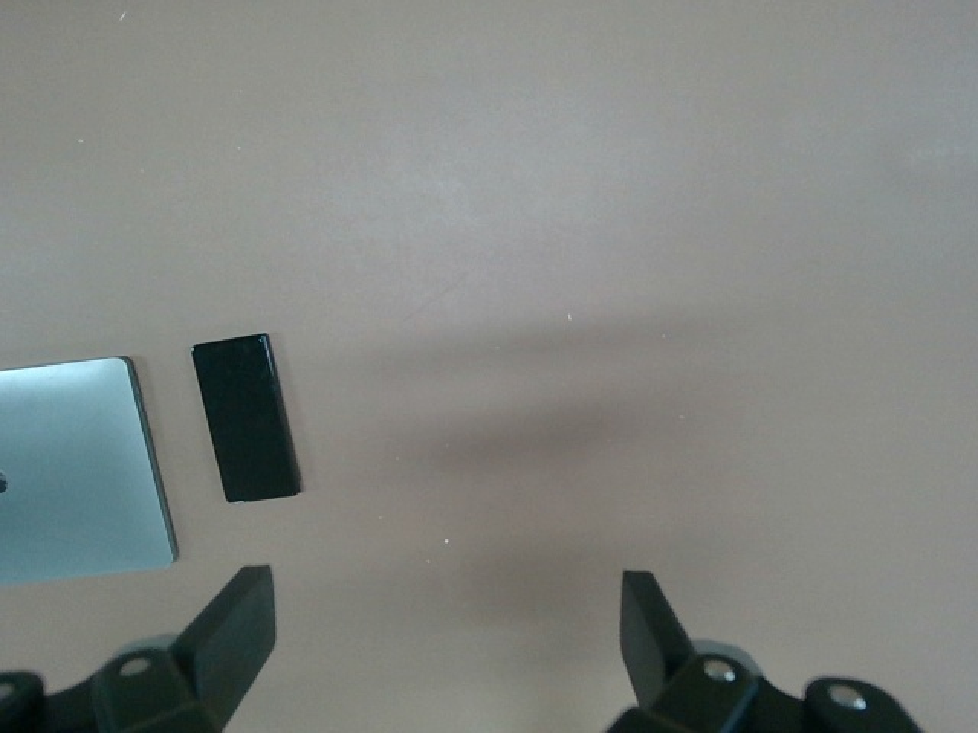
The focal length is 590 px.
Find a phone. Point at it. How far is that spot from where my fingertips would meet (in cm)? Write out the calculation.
Where the fingertips would meet: at (453, 584), depth ≈ 16.4 cm
Phone: at (236, 367), depth ≈ 55.0 cm
Forward = object depth - fingertip depth = 55.0 - 16.4 = 38.6 cm
Right of the fingertips ≈ -22.9 cm
Down from the fingertips ≈ -6.1 cm
Straight-line distance = sqrt(forward^2 + right^2 + down^2) = sqrt(38.6^2 + (-22.9)^2 + (-6.1)^2) = 45.3 cm
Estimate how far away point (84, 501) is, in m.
0.569
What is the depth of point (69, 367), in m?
0.544
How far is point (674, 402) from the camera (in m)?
0.559
